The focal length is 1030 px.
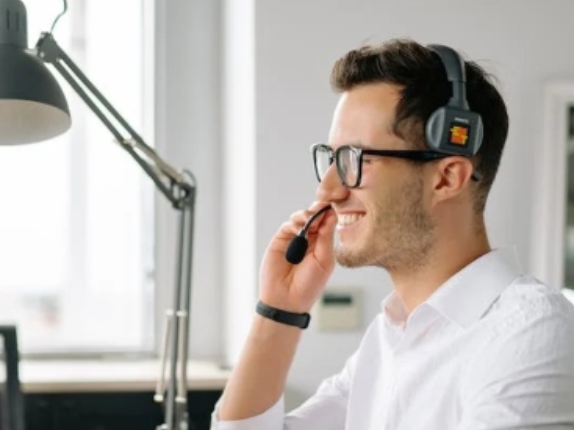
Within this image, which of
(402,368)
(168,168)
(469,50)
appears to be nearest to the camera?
(402,368)

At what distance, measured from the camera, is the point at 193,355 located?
9.02 ft

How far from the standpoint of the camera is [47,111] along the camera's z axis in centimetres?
166

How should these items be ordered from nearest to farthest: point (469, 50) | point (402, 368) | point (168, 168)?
point (402, 368) < point (168, 168) < point (469, 50)

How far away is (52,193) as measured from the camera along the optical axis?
2704mm

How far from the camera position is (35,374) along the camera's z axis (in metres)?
2.40

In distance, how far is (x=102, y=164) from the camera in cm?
274

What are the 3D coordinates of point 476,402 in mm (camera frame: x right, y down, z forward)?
(200, 200, 1105)

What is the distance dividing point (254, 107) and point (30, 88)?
0.90 m

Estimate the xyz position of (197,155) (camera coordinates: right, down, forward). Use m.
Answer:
(-0.24, -0.16, 2.79)

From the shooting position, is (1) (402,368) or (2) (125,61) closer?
(1) (402,368)

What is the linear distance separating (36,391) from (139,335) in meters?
0.49

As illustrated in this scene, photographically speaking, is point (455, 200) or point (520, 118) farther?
point (520, 118)

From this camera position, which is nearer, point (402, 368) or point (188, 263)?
point (402, 368)

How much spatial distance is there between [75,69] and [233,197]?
3.18 ft

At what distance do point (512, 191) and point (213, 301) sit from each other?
2.71 feet

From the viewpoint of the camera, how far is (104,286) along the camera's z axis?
2.74 m

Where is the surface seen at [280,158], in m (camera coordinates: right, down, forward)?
(-0.02, -0.13, 2.41)

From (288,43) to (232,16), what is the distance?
303 mm

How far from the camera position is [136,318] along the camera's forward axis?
2.76 meters

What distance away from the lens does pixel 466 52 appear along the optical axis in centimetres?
253

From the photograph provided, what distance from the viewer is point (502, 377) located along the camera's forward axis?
1.10 m

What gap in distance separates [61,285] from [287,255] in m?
1.36
